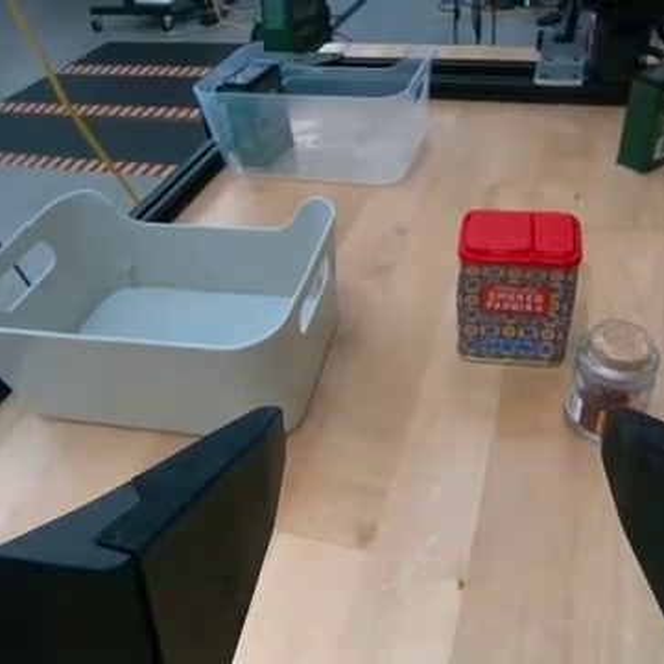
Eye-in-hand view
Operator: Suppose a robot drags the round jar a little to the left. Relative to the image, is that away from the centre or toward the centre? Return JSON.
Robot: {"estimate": "toward the centre"}
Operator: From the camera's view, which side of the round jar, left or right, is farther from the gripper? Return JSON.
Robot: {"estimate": "right"}
